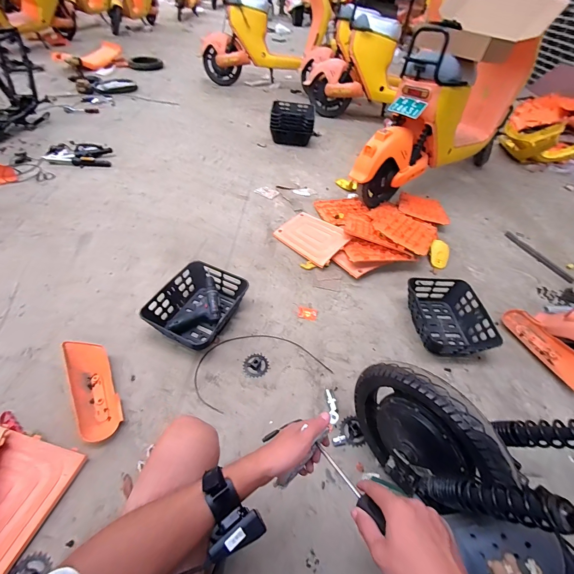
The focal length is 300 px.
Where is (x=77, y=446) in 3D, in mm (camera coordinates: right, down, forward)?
(-560, 427, 793)

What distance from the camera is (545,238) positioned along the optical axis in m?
1.684

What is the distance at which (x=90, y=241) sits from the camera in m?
1.350

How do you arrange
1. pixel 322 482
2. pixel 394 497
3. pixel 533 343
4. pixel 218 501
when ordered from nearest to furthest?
1. pixel 394 497
2. pixel 218 501
3. pixel 322 482
4. pixel 533 343

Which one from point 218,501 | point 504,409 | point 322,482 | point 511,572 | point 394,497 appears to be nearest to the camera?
point 394,497

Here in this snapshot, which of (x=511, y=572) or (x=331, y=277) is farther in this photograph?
(x=331, y=277)

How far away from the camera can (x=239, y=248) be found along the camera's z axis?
140.9 centimetres

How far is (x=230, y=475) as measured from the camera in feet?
1.290

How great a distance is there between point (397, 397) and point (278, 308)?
595mm

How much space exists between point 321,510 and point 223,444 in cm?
31.2

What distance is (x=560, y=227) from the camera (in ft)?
5.774

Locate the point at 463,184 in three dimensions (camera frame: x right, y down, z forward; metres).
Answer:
(1.236, -0.714, 2.068)

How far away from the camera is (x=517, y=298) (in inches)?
54.82

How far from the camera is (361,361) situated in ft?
3.484

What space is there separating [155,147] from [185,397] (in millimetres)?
1758

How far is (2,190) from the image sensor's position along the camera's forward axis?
156.2 centimetres

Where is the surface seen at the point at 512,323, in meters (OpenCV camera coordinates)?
(0.942, 0.151, 1.236)

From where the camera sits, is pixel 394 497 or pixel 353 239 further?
pixel 353 239

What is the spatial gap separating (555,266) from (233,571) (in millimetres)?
1931

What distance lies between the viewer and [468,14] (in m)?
1.482

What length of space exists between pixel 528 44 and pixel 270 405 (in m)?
2.149

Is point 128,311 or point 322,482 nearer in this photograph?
point 322,482

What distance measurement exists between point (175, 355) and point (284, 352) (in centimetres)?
37.7
